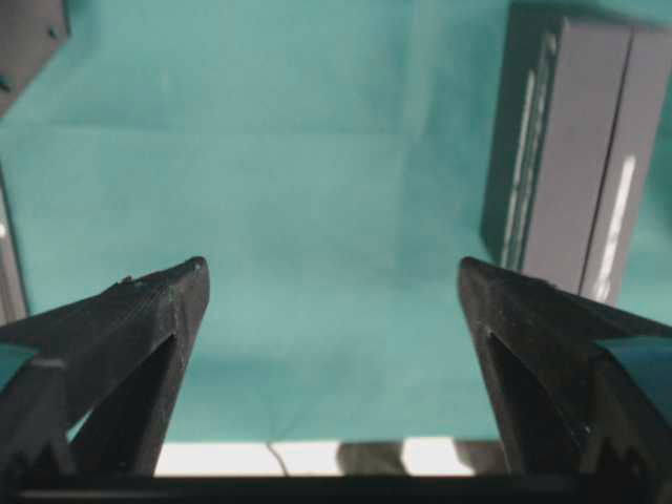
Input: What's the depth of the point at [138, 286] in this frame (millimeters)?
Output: About 137 mm.
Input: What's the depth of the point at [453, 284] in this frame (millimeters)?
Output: About 442 mm.
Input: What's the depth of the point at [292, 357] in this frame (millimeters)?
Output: About 462 mm.
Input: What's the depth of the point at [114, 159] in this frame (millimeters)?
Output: About 394 mm.
